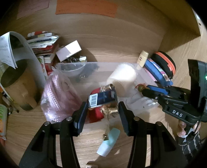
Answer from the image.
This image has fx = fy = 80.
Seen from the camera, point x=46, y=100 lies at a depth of 75 millimetres.
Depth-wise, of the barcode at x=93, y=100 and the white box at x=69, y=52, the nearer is the barcode.
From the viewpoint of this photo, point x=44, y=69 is 171 millimetres away.
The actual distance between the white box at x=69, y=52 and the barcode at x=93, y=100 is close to 160 millimetres.
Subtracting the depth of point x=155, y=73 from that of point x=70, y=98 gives -176 millimetres.
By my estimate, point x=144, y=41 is 314 millimetres from the camera.
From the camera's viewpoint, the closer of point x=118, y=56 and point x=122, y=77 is point x=122, y=77.
